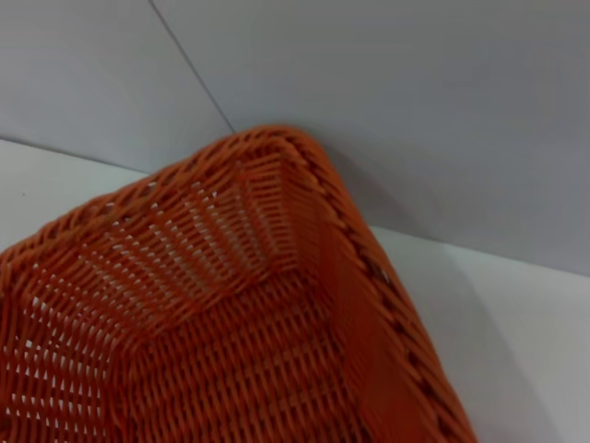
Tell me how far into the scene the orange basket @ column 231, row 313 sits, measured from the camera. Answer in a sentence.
The distance between the lens and the orange basket @ column 231, row 313 is 35.4cm.
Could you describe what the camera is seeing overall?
A woven, reddish-orange basket sits on a white surface, seen from above with part of it cut off by the frame. The part of its inside that is in view looks empty. Behind it are plain pale grey panels with a seam between them.
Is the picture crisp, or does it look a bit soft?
It looks a bit soft and slightly blurry, especially along the near rim on the right.
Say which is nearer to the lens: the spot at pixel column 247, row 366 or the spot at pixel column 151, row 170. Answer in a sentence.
From the camera's viewpoint, the closer of the spot at pixel column 247, row 366 and the spot at pixel column 151, row 170 is the spot at pixel column 247, row 366.
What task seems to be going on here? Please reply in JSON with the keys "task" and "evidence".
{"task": "unclear, possibly placing something into the basket or reaching into it", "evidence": "the camera looks down into an open woven basket, but no gripper or held object is visible"}
